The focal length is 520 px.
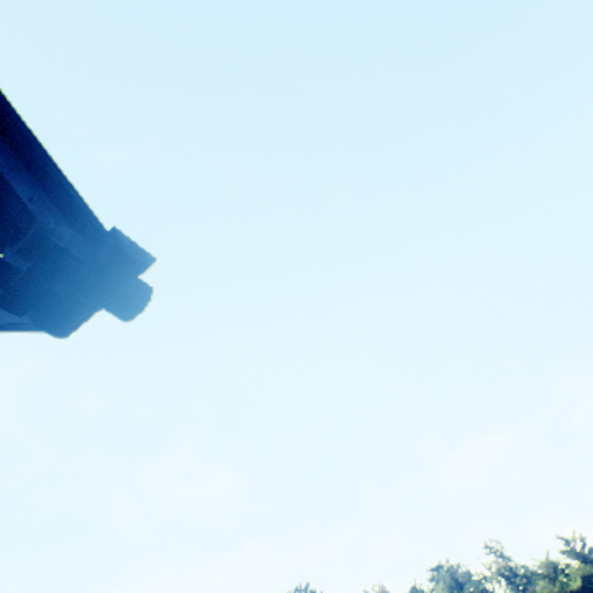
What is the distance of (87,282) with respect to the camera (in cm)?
279

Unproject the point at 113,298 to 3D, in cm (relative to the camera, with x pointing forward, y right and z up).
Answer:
(289, -96, -4)

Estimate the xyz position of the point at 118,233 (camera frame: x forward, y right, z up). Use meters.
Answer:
(2.76, -0.87, 0.28)

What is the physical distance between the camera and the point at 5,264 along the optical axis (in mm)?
2660

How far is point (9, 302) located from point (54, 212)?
515 mm

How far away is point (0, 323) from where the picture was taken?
11.5ft

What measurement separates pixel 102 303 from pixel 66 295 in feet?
0.58

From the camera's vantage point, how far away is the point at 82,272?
2754mm

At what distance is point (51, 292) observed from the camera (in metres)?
2.80

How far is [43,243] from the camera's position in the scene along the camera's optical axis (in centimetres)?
262

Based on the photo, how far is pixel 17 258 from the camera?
2.73 meters

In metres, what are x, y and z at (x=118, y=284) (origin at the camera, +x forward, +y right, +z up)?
(2.84, -0.92, 0.03)

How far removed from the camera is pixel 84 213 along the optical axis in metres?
2.84

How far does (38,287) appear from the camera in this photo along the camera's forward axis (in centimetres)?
277
